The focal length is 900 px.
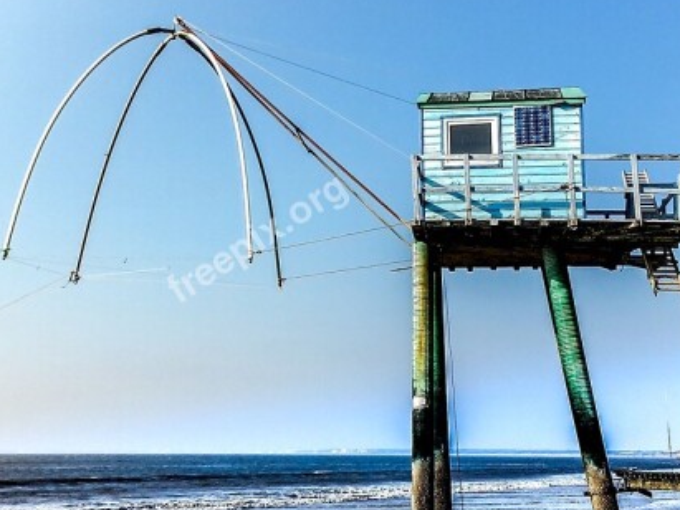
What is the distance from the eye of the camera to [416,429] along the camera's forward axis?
1699 centimetres

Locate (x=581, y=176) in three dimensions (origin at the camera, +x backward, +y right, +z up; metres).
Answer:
(-18.06, 4.75, 1.54)

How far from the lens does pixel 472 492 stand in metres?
68.9

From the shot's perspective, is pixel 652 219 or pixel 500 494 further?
pixel 500 494

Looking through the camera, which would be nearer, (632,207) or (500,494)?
(632,207)

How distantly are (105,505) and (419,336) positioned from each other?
41374 mm

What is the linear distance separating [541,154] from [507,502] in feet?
135

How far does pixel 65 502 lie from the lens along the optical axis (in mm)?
56946

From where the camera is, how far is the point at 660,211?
1730 centimetres

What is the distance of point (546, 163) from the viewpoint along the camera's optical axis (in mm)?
18173

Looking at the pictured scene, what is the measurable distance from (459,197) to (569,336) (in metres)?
3.43

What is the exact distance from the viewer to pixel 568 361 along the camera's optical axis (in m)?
17.2

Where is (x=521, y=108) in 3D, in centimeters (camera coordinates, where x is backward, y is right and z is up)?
(-1866, 369, 297)

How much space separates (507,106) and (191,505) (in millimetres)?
40054

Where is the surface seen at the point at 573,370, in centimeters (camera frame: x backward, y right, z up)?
(-1719, 442, -219)

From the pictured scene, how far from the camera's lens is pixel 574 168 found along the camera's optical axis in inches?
700

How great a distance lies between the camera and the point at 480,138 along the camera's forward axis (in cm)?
1874

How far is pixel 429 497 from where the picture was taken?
668 inches

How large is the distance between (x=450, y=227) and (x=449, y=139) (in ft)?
8.14

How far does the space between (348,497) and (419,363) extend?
4560cm

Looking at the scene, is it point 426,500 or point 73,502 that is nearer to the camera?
point 426,500
